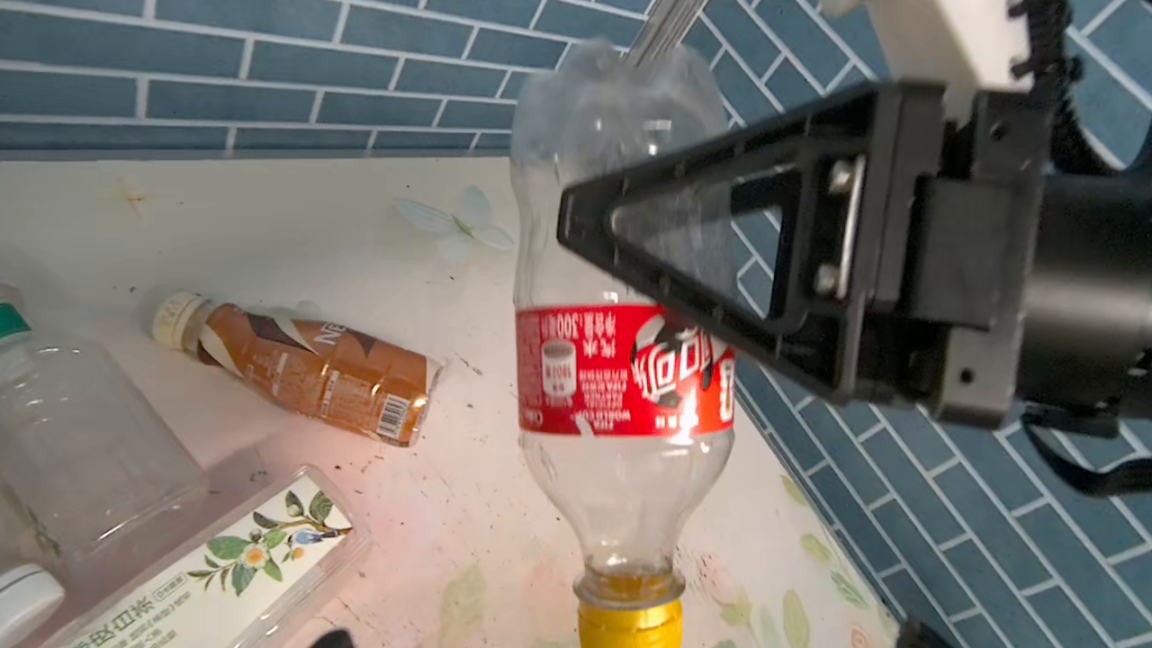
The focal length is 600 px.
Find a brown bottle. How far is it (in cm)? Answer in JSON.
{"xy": [341, 377], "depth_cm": 37.3}
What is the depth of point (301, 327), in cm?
38.3
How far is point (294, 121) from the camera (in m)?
0.535
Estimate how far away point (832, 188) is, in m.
0.131
